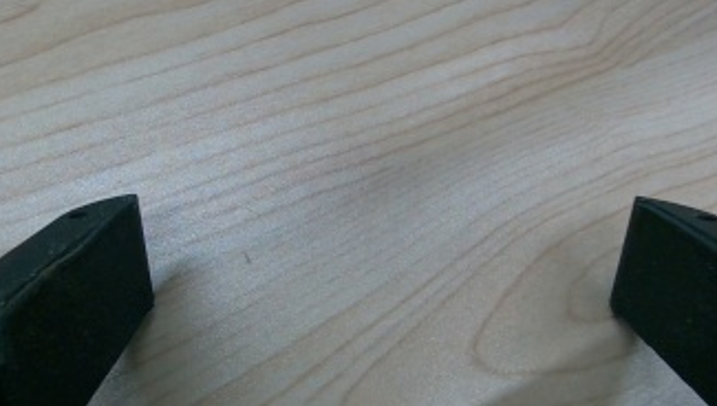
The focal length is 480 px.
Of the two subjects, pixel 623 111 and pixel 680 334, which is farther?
pixel 623 111

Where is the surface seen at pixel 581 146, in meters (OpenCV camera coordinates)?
(0.052, -0.013, 0.113)

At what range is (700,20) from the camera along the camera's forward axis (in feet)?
0.430

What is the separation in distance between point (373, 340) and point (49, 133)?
8.8cm

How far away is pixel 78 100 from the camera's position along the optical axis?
11.3 centimetres

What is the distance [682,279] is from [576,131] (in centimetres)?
5.1

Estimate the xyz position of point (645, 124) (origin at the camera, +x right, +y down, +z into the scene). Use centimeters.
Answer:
(6.8, -1.9, 11.6)

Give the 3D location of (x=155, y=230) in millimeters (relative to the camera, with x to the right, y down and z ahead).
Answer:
(-43, 6, 100)

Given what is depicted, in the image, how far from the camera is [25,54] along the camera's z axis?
0.118 metres

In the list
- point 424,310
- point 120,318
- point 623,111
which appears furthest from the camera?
point 623,111

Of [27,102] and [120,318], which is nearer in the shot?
[120,318]

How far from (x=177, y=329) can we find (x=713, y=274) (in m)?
0.089

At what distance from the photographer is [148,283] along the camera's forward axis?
0.299 ft

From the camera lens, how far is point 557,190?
0.353 ft

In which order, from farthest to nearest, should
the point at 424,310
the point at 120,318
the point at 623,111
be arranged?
the point at 623,111
the point at 424,310
the point at 120,318

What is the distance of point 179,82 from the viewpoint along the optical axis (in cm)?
11.6

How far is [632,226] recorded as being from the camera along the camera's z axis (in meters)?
0.081

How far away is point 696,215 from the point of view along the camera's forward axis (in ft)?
0.247

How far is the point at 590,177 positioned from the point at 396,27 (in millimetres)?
61

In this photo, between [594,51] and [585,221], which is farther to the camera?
[594,51]

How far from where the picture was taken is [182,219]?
0.101 metres

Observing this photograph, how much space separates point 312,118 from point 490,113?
0.139 ft

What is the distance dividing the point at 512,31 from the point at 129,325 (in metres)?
0.113
